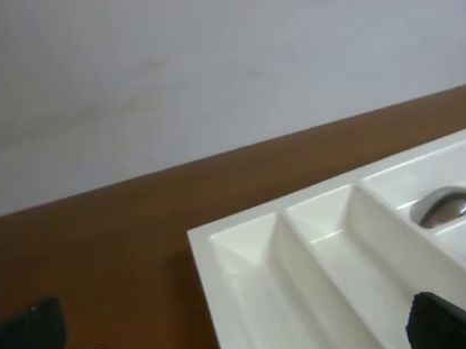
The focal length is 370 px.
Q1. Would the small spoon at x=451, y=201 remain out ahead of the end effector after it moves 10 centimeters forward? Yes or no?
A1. Yes.

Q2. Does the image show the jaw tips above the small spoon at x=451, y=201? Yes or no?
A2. No.

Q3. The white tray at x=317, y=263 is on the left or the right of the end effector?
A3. right

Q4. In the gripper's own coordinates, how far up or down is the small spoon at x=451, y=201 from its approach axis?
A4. It's 10.0 centimeters down in the gripper's frame.

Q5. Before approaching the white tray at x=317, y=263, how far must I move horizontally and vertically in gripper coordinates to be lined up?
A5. Move the gripper 6.2 centimeters to the right and 11.0 centimeters down.

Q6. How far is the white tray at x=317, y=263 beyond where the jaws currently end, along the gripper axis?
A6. 16.1 centimeters along the approach axis.

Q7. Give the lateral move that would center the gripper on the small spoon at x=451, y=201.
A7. About 21.0 centimeters to the right.

